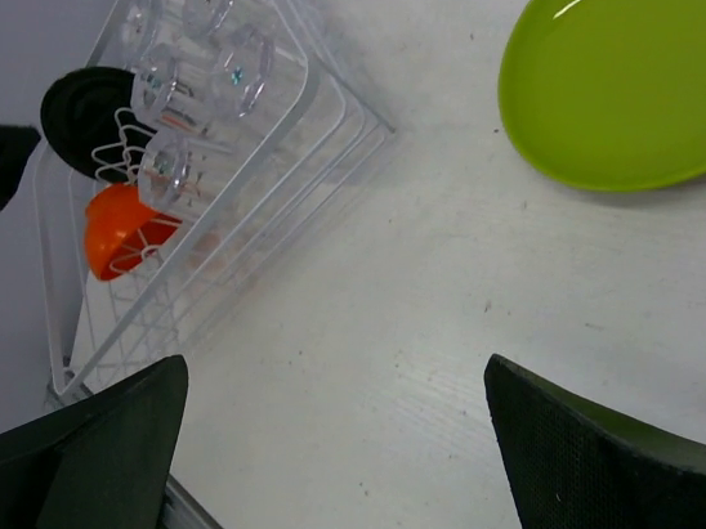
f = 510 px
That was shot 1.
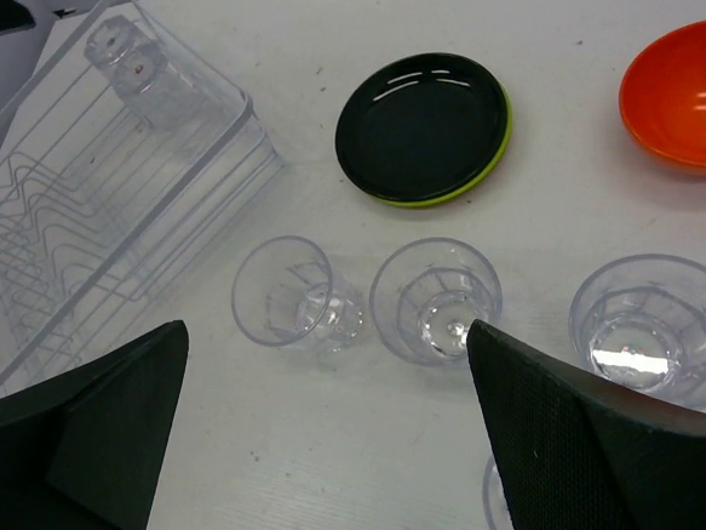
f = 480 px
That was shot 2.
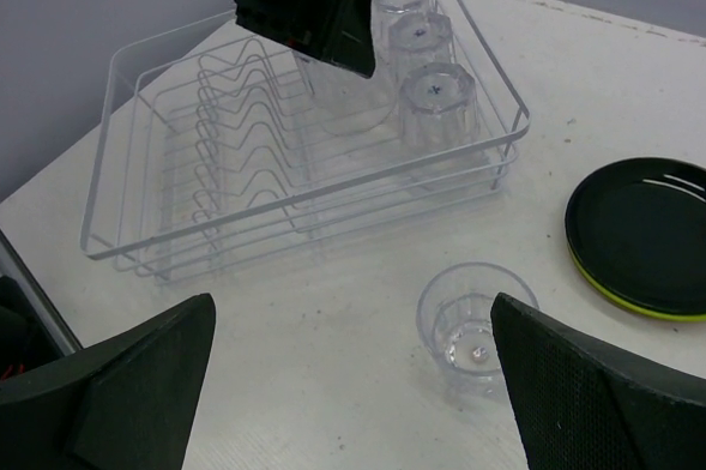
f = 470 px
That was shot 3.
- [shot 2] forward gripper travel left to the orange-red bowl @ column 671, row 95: 22.0 cm
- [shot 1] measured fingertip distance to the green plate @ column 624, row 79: 23.0 cm
